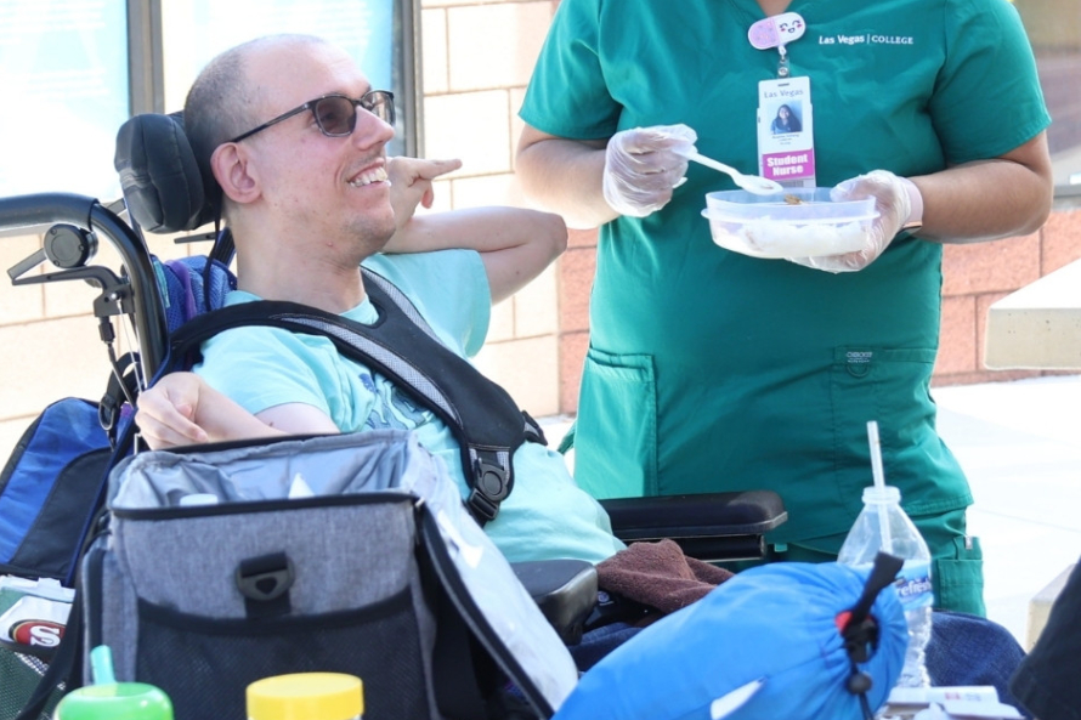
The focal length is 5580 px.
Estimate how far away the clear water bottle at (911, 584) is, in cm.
468.8
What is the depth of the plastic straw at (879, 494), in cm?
462.7
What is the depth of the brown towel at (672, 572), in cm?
485.8
